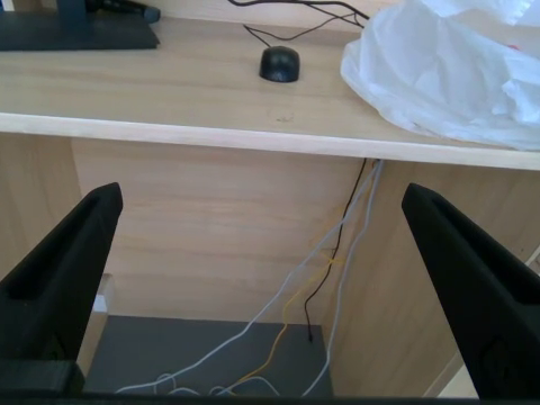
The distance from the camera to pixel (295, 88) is 17 in.
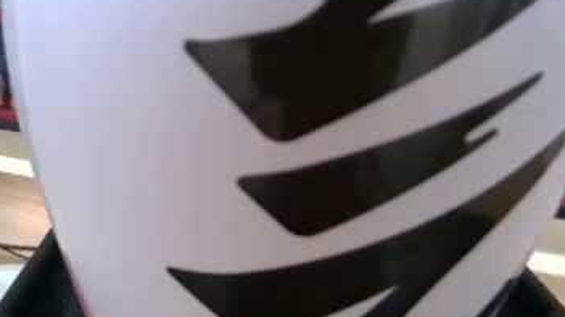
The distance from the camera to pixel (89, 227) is 2 in.
